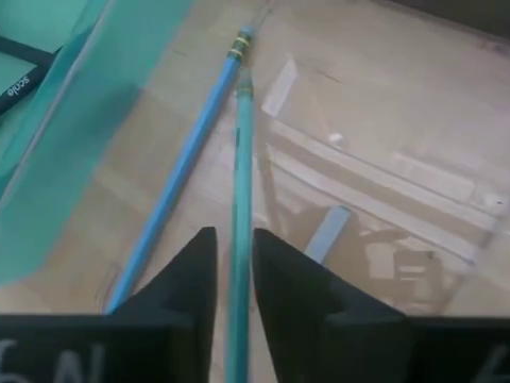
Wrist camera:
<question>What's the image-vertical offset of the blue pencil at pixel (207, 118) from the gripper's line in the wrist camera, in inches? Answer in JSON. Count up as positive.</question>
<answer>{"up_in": 1.1}</answer>
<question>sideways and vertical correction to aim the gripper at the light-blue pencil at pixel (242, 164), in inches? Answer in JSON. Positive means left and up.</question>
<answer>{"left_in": -0.4, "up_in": 0.2}</answer>
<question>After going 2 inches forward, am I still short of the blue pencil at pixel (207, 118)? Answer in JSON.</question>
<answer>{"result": true}</answer>
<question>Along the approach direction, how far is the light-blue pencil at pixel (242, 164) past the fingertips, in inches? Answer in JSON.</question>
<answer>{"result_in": 3.0}</answer>
